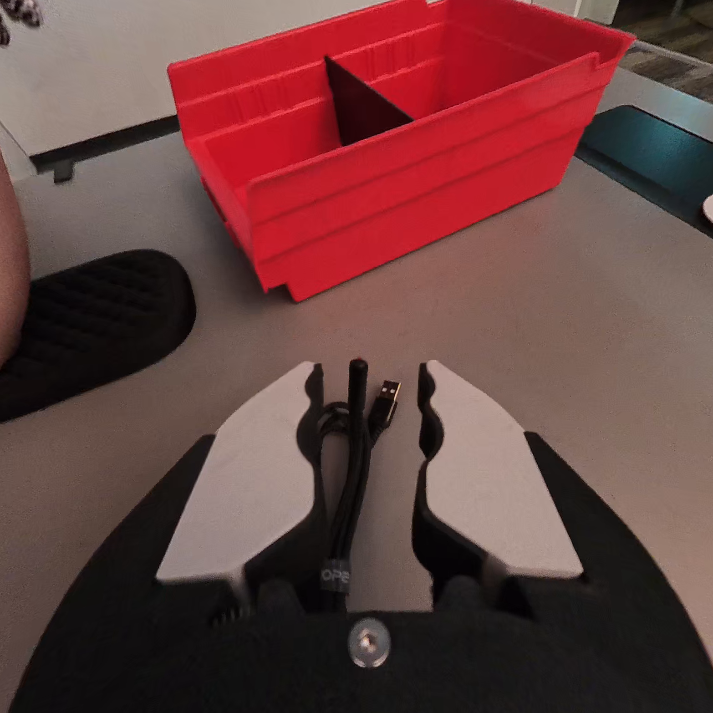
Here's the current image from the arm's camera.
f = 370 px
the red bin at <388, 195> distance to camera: 255 mm
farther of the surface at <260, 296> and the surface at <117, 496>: The surface at <260, 296>
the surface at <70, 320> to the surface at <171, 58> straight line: 2572 mm
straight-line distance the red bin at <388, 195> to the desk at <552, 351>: 152 mm
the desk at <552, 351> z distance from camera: 239 mm
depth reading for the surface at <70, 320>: 291 mm
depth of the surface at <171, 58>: 2194 mm
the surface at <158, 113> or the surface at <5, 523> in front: The surface at <5, 523>
